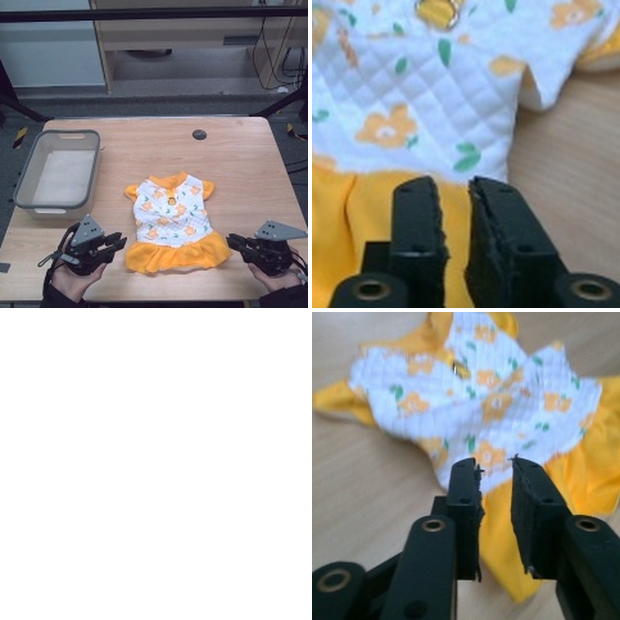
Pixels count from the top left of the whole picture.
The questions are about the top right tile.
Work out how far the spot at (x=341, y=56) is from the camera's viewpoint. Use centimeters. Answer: 22.3 cm
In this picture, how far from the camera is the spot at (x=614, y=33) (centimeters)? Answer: 24.5 cm
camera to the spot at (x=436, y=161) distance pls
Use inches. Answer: 7.9 in
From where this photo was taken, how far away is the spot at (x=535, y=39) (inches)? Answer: 9.8 in
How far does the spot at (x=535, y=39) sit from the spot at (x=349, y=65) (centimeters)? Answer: 9.7 cm
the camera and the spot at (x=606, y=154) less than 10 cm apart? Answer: No
